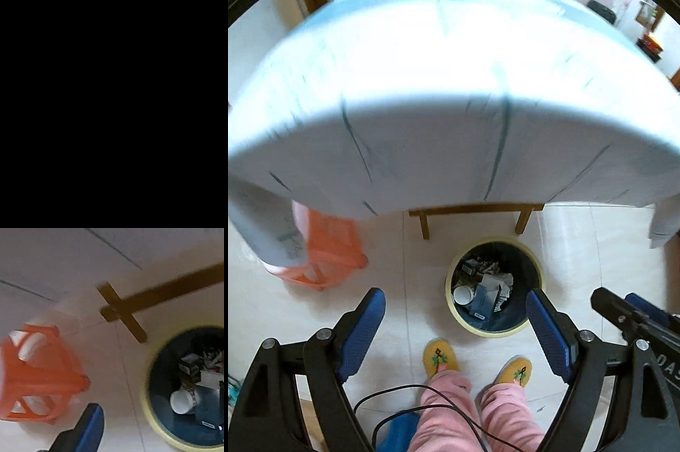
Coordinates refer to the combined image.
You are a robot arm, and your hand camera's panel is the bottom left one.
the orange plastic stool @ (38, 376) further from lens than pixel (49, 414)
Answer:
nope
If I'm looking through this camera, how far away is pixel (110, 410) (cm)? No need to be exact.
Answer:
Estimated at 76 cm.
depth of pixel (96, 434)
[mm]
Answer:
Close to 109 mm.
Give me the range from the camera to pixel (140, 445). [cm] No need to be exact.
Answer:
The camera is 69 cm from pixel (140, 445).
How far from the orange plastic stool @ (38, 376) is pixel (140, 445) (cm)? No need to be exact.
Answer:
About 35 cm apart.
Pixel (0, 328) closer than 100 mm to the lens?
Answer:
nope
